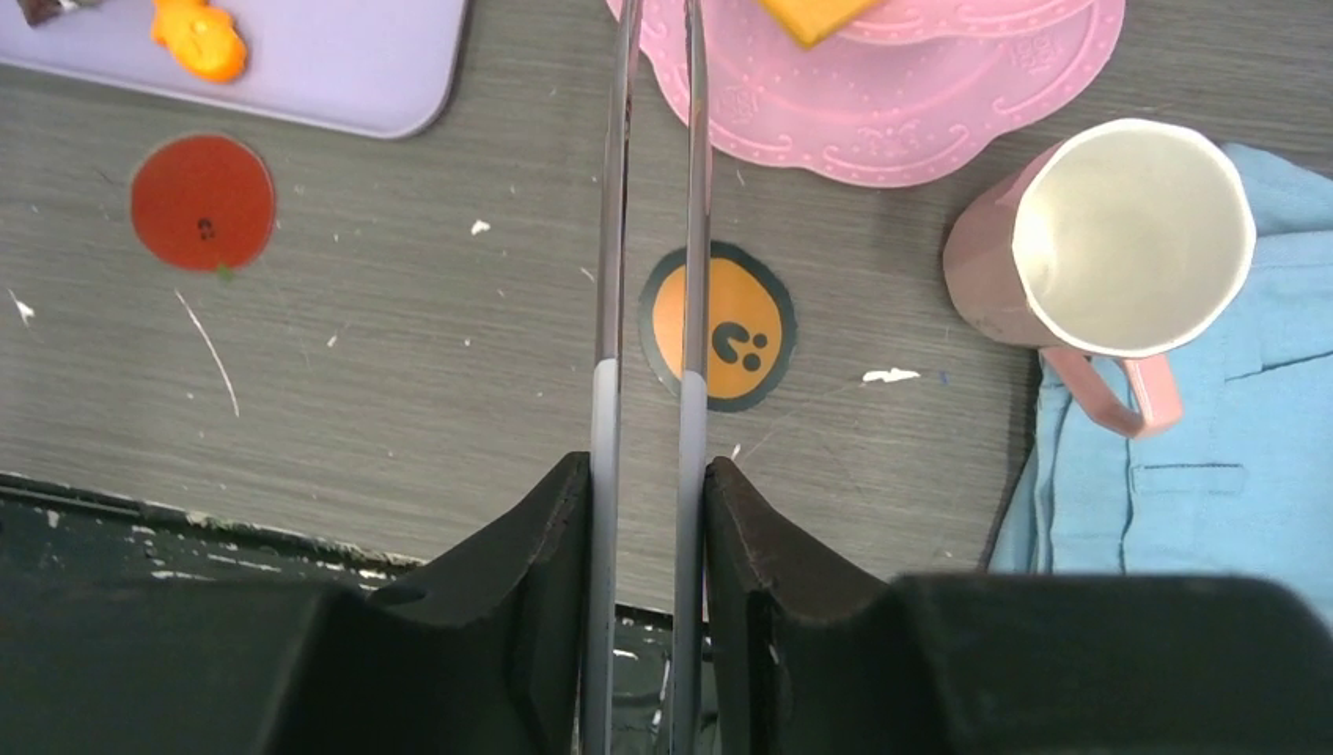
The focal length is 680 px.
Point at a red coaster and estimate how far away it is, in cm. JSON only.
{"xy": [201, 192], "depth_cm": 38.1}
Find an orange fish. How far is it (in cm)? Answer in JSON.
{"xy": [197, 38], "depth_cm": 35.5}
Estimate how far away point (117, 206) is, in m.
0.39
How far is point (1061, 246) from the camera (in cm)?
33.3
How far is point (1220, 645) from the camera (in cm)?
3.1
